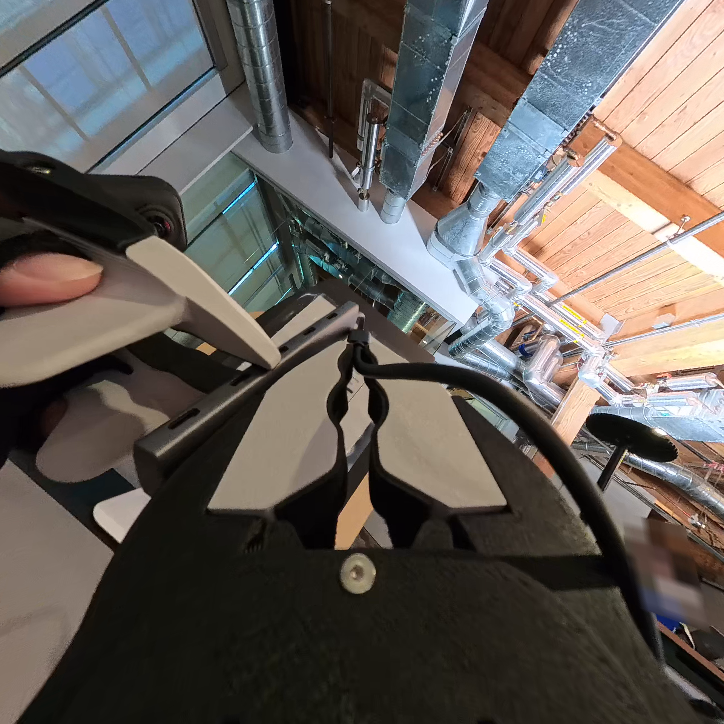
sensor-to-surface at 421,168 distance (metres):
2.33
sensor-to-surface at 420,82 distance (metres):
1.74
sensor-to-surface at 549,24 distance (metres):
1.74
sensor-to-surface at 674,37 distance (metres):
1.50
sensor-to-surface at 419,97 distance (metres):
1.81
